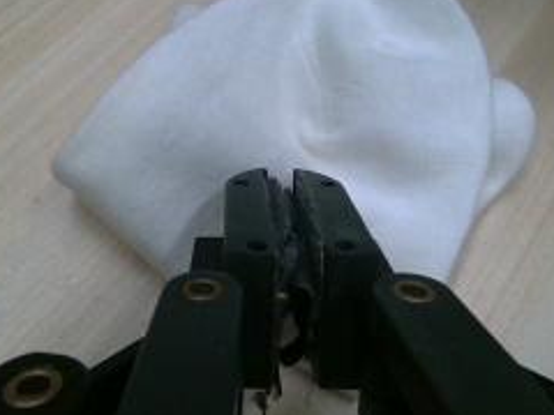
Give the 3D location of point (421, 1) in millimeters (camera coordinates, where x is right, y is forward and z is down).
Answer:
(30, 104, -43)

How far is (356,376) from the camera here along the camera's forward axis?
7.8 cm

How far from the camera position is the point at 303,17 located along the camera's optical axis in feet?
0.375

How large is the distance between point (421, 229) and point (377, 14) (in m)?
0.046

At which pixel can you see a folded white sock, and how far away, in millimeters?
[303,130], 103 millimeters

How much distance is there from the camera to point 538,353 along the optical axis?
0.115 m

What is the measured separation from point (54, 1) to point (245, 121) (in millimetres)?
84

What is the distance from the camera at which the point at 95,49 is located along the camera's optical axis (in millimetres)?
134

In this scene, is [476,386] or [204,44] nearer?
[476,386]

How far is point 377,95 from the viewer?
0.115 m

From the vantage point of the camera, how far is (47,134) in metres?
0.122

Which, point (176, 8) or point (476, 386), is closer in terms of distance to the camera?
point (476, 386)

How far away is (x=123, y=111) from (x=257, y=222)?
3.3cm

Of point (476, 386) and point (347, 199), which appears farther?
point (347, 199)

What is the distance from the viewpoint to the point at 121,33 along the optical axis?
138 millimetres

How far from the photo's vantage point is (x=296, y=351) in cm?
8.4

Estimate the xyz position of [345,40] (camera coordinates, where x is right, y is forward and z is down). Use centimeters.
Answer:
(1.6, 11.6, -3.9)

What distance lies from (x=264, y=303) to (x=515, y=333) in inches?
2.78
